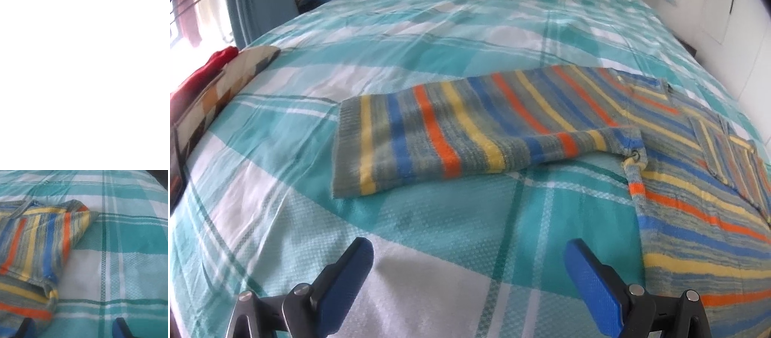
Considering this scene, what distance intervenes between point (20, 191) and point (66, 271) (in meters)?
0.28

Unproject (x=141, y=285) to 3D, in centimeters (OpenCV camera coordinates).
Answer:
(6.4, 3.3, 18.6)

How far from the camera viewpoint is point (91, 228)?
26.8cm

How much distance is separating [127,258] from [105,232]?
5.8 cm

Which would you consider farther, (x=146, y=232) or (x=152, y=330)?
(x=146, y=232)

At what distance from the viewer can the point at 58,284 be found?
0.19 m

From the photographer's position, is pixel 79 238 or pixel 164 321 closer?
pixel 164 321

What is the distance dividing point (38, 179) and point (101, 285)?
1.302 feet

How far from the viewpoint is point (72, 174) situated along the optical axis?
504 mm

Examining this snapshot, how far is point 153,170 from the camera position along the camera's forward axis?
4.297 feet

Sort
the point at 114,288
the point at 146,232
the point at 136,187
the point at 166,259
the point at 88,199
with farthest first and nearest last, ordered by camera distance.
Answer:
the point at 136,187 > the point at 88,199 > the point at 146,232 > the point at 166,259 > the point at 114,288

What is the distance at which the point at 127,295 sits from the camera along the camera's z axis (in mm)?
177

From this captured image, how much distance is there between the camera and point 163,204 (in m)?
0.34

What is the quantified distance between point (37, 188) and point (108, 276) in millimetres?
305

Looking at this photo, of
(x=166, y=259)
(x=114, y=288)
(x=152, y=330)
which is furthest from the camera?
(x=166, y=259)

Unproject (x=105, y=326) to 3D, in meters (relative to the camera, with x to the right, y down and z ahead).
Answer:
(0.020, 0.065, 0.149)

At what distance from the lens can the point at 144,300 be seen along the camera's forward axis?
0.561 ft

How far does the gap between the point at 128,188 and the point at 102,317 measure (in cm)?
34.2

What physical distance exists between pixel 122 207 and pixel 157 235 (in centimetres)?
9.7

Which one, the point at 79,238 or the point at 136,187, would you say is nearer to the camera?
the point at 79,238

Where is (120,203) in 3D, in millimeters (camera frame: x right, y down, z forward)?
(73, -101, 334)

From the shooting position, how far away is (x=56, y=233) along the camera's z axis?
249 millimetres

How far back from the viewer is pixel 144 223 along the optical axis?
0.28 m
